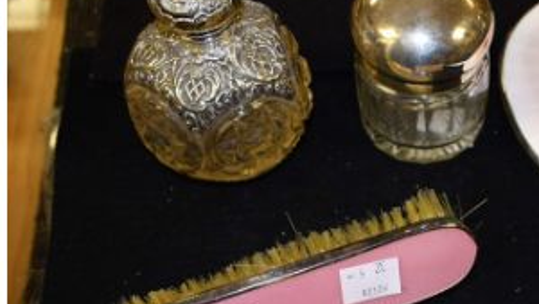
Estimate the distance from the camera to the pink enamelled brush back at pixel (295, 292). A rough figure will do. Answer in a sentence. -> The distance from the camera to the pink enamelled brush back at pixel (295, 292) comes out to 0.53 m.
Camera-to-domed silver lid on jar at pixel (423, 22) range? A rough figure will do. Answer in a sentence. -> From the viewpoint of this photo, the domed silver lid on jar at pixel (423, 22) is 0.52 m away.
